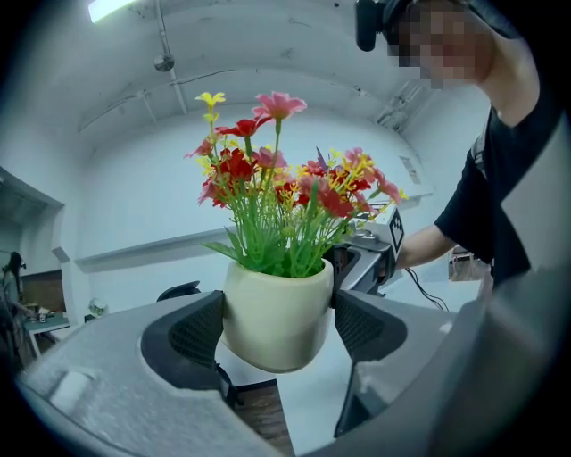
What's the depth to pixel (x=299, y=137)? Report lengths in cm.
approximately 134 cm

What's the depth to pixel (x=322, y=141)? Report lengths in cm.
approximately 140 cm

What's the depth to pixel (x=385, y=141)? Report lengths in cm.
approximately 179 cm

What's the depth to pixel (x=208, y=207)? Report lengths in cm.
approximately 97 cm

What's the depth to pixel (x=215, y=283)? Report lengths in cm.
approximately 98 cm

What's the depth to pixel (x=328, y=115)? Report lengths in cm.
approximately 161 cm

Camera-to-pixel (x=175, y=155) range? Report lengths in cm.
approximately 103 cm

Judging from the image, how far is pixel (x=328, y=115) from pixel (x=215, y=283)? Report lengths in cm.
approximately 253 cm

